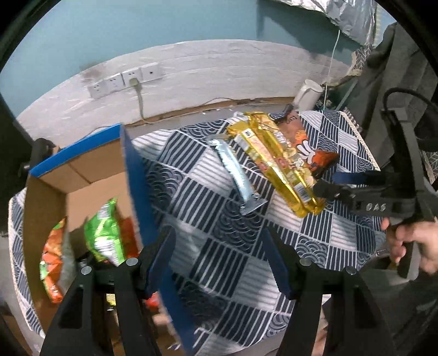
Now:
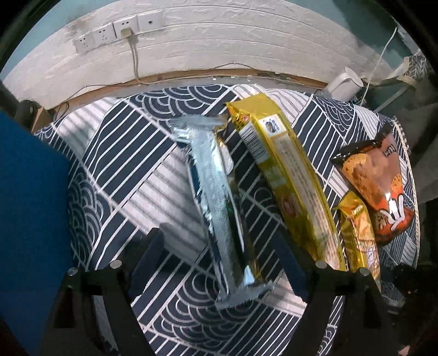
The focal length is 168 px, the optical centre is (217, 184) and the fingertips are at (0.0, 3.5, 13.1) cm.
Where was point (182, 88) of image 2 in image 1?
[203, 123]
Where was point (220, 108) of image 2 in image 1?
[224, 130]
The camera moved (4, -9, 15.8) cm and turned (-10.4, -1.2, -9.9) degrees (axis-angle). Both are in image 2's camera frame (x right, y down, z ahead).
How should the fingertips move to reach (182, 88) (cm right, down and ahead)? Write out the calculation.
Match in image 1: (203, 123)
Lens distortion: too large to triangulate
Estimated depth: about 14.0 cm
Right of the camera: about -3.4 cm
Down from the camera: about -9.2 cm
From the fingertips = (right, down, depth) - fingertips = (-3.4, -9.2, 14.0) - (0.0, 3.5, 13.1) = (-3.4, -12.7, 0.9) cm
If I closed now, would that point be between the fingertips? no
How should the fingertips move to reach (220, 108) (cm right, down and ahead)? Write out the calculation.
Match in image 1: (224, 130)
Lens distortion: small
Corrected for the turn = (224, 130) rotated by (10.4, 1.2, 9.9) degrees = (241, 96)
Disparity in x = 241 - 220 = 21 px
Pixels from centre = 241 - 217 = 24 px
Depth = (focal length * move right - pixels from centre * move ahead) / disparity = (168 * 4 - 24 * 15.8) / 21 = (672 - 379.2) / 21 = 292.8 / 21 = 13.9 cm
Right of the camera: about 0.3 cm
Down from the camera: about -6.8 cm
From the fingertips = (right, down, depth) - fingertips = (0.3, -6.8, 13.9) - (0.0, 3.5, 13.1) = (0.3, -10.3, 0.8) cm
If I closed now, would that point be between the fingertips? no
